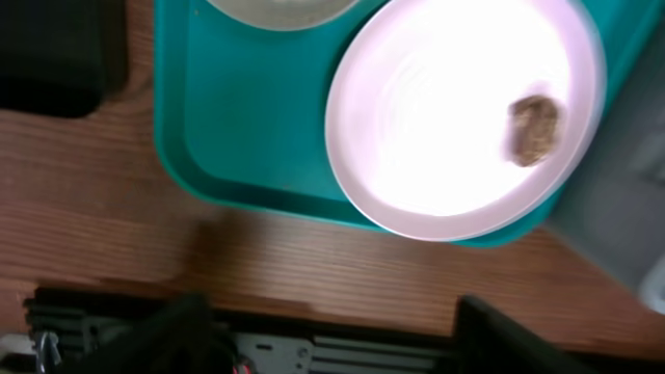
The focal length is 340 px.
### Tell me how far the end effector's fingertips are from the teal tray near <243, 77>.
around 7.3 inches

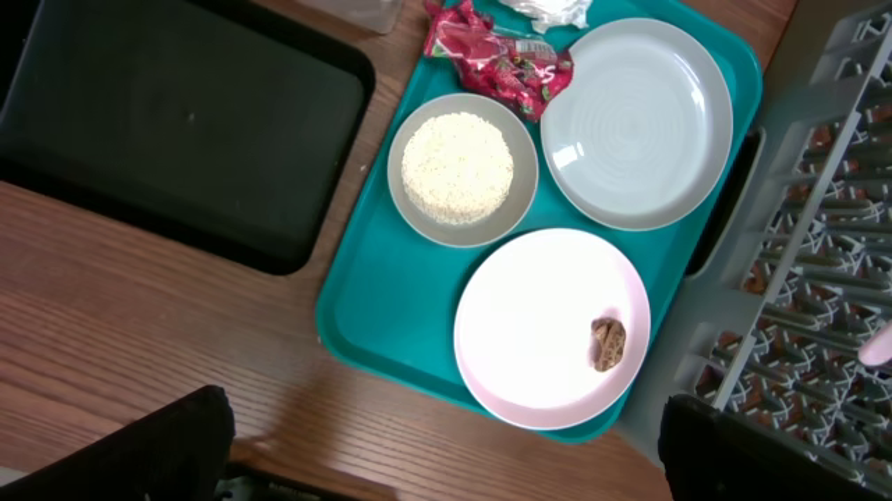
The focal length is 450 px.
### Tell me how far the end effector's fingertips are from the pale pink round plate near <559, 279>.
around 13.4 inches

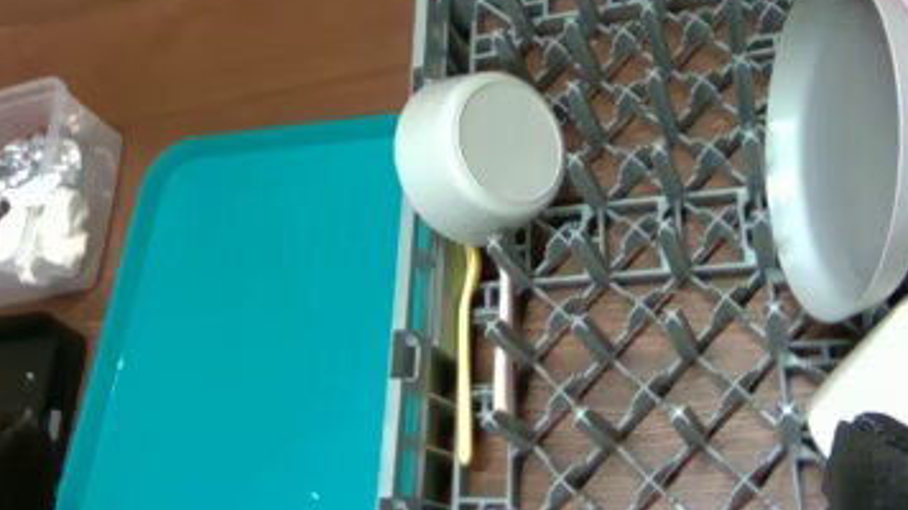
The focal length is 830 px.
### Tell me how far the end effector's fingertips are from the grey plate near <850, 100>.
around 16.6 inches

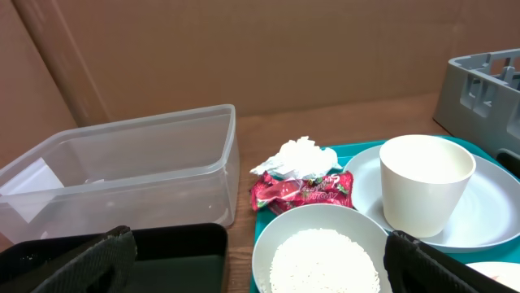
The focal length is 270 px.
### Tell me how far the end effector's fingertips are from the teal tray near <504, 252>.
around 10.9 inches

